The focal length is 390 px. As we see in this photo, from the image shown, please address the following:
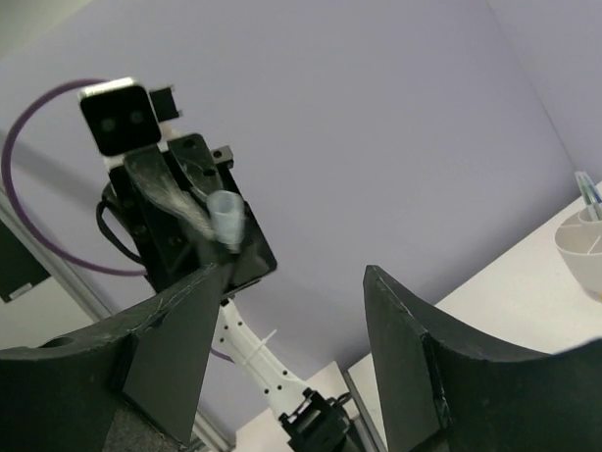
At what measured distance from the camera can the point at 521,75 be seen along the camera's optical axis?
32.84 inches

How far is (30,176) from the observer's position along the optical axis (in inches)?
27.90

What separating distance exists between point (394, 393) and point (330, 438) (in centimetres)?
48.1

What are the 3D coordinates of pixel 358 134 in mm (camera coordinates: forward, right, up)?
(798, 119, 189)

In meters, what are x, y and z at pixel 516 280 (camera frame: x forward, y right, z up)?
(0.721, 0.408, -0.104)

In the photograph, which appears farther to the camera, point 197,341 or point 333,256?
point 333,256

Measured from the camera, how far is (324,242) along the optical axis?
81.8cm

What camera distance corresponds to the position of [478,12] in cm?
80.2

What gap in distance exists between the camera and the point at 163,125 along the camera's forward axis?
0.263 metres

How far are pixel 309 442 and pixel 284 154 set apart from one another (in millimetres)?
514

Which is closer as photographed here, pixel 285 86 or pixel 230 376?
pixel 285 86

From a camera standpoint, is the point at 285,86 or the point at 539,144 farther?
the point at 539,144

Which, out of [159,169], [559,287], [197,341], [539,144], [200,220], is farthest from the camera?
[539,144]

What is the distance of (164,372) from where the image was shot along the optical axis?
0.302 feet

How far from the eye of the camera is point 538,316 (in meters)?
0.612

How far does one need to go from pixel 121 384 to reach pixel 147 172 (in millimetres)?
172

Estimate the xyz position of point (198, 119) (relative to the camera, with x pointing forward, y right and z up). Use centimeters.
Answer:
(74.9, -19.9, 20.8)

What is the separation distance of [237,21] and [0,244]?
26.20 inches

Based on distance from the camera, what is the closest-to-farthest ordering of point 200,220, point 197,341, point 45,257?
point 197,341
point 200,220
point 45,257

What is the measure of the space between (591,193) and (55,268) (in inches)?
35.97

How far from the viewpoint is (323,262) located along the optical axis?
82.3 centimetres

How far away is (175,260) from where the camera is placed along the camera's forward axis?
21.4 centimetres

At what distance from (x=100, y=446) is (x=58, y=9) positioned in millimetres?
1215
